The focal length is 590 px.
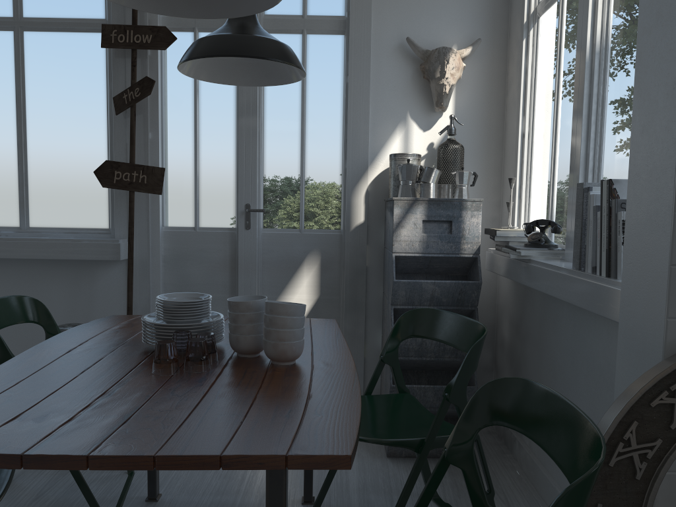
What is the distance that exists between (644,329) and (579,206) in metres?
0.71

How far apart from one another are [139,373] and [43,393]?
288 millimetres

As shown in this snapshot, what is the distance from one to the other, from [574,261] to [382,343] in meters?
1.75

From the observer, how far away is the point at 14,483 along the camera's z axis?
3036 mm

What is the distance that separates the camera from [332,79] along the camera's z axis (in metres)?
3.93

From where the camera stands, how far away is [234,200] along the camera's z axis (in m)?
4.00

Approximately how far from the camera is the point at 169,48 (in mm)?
3911

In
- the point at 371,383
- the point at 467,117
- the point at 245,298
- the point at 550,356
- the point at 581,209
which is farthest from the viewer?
the point at 467,117

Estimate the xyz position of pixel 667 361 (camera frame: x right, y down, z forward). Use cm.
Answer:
(91, 27, 161)

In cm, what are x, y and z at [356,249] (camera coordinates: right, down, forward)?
(13, -10, 395)

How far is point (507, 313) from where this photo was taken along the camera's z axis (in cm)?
376

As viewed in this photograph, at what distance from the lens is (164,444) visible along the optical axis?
128cm

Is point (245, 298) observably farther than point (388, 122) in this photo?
No

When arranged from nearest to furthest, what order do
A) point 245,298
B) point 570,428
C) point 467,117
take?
point 570,428 < point 245,298 < point 467,117

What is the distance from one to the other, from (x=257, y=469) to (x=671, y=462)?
1104mm

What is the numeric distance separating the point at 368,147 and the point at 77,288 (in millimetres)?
2199

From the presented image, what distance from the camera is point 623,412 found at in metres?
1.57

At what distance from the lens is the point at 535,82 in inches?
137

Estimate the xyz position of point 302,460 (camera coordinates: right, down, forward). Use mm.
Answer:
(-74, 414, 1234)

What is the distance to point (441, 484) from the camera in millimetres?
3110

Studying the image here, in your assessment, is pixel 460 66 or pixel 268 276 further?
pixel 268 276

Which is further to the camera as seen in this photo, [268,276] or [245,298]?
[268,276]

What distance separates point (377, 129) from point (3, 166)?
255 centimetres
